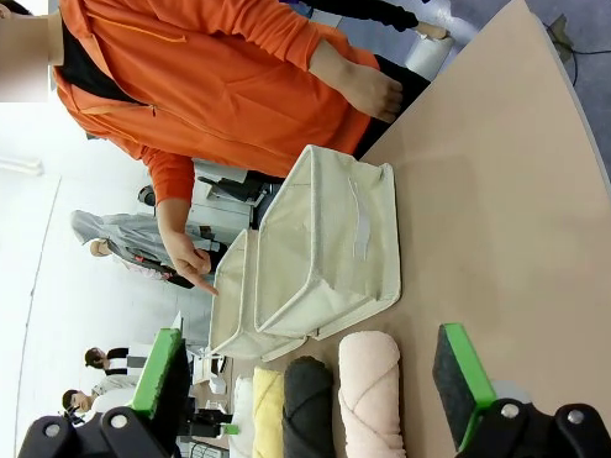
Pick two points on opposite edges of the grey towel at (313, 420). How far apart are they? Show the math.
Actual span ≈ 7.6 cm
Opposite edges: (282, 422), (331, 420)
Span in pixels = √((331 − 282)² + (422 − 420)²) = 49 px
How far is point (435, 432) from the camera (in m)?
0.459
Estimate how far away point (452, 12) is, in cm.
201.1
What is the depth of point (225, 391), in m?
2.094
